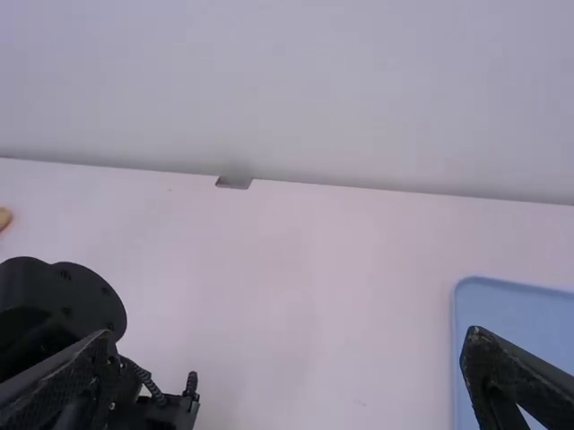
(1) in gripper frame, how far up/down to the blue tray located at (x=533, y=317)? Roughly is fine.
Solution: down by 0.21 meters
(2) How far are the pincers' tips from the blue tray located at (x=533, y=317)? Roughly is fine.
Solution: about 0.43 meters
